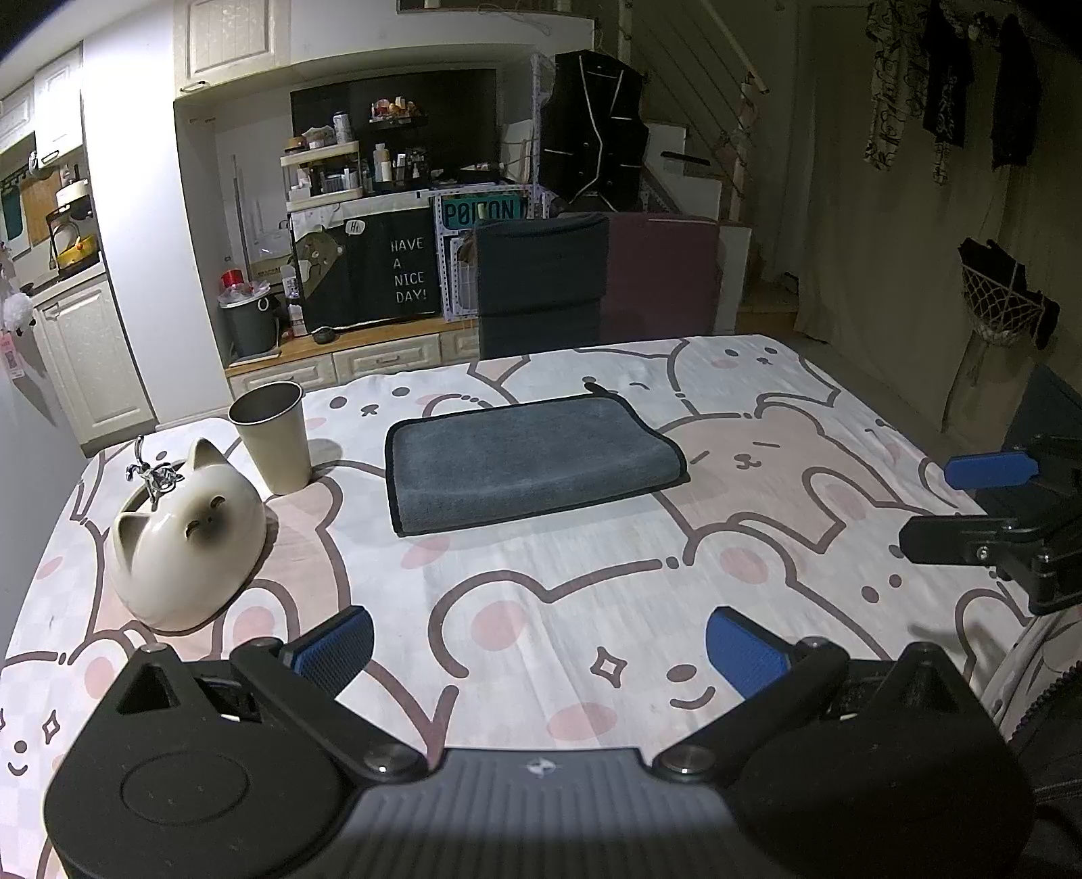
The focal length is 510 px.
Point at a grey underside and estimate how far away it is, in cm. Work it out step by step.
Location: (508, 462)
Edge pixels: (393, 481), (660, 438)
Apparent span = sqrt((660 - 393)^2 + (481 - 438)^2) = 270 px
Actual span: about 28.4 cm
Distance = focal length * actual span / apparent span = 510 * 28.4 / 270 = 53.6 cm
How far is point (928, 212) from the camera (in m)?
1.665
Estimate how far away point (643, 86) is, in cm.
156.5
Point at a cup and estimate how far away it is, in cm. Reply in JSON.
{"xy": [279, 462], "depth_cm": 47.2}
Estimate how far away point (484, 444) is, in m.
0.549
